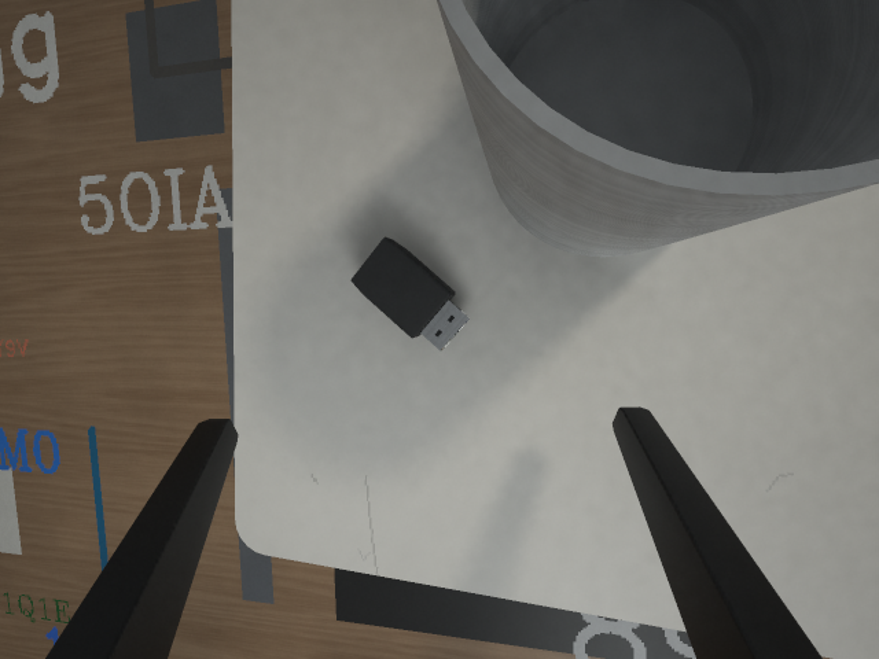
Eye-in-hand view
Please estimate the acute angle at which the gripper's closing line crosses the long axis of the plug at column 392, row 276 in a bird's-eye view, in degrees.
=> roughly 42 deg
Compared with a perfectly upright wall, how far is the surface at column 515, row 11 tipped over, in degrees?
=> roughly 0 deg
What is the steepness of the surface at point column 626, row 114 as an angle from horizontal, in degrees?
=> roughly 0 deg
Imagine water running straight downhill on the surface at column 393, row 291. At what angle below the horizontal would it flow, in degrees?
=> roughly 0 deg
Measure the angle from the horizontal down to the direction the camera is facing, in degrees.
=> roughly 77 deg
